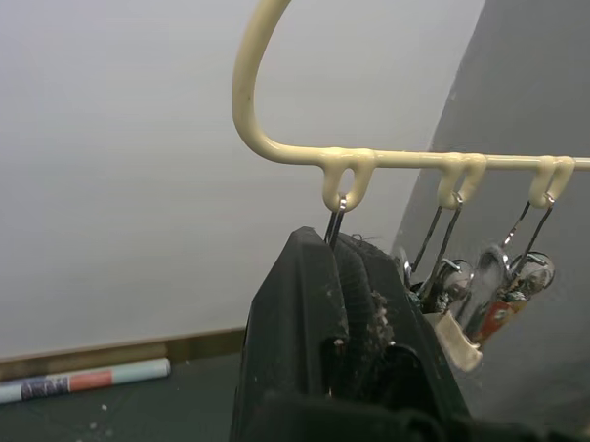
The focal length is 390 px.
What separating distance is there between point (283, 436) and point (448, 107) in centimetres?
95.9

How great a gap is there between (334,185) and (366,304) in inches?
1.67

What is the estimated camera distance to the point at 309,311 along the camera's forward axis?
0.065 m

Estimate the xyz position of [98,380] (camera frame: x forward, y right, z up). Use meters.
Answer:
(0.916, -0.473, -0.382)

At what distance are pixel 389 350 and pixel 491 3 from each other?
0.925 meters

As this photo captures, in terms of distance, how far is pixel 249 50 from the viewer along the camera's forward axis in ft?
0.265

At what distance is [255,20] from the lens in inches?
3.17

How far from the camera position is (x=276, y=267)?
0.265 ft

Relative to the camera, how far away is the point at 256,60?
0.269ft

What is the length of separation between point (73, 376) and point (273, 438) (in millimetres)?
1050

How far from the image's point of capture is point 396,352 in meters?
0.064

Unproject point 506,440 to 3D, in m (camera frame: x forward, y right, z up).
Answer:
(0.052, 0.029, -0.030)

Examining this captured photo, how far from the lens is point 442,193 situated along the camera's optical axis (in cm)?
13.4

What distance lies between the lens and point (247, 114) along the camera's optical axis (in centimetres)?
8.8

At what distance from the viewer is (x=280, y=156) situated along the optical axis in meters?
0.096

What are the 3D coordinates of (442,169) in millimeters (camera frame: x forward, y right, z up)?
(124, 48, 17)

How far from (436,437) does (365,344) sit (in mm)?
19
